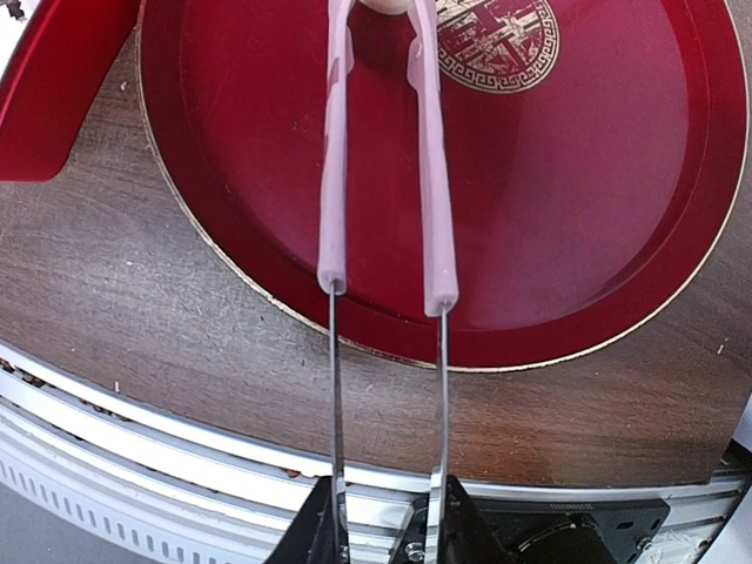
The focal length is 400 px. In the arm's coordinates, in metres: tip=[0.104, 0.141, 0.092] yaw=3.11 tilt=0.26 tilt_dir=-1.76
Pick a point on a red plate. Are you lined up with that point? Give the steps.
Red plate: pixel (596, 114)
Where the gripper would land: (379, 369)
Gap right in the image ≈ 0.106 m
Gap up in the image ≈ 0.118 m
Image right, in the arm's axes = (cos(yaw), sin(yaw)) = (cos(3.11), sin(3.11)) = (-1.000, 0.032)
Image up, in the arm's axes = (-sin(yaw), cos(yaw)) = (-0.032, -1.000)
Move = gap right * image right + gap up * image up = 0.106 * (-1.000, 0.032) + 0.118 * (-0.032, -1.000) = (-0.110, -0.115) m
Target = tip + move = (0.104, 0.141) + (-0.110, -0.115) = (-0.006, 0.026) m
Distance to move = sqrt((-0.110)^2 + (-0.115)^2) = 0.159 m
Lined up (within 0.02 m)? 0.159 >= 0.02, so no
